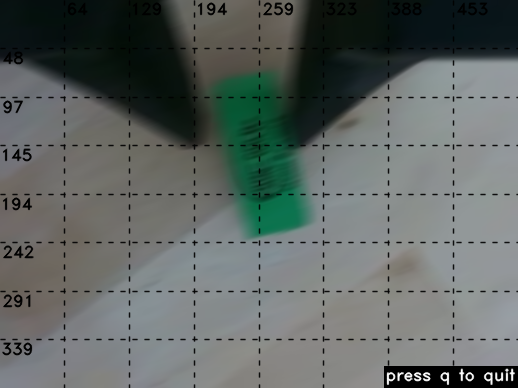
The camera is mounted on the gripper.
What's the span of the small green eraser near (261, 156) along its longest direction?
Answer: Somewhere around 4.7 centimetres.
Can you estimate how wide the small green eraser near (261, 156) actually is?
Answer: 1.8 centimetres, roughly.
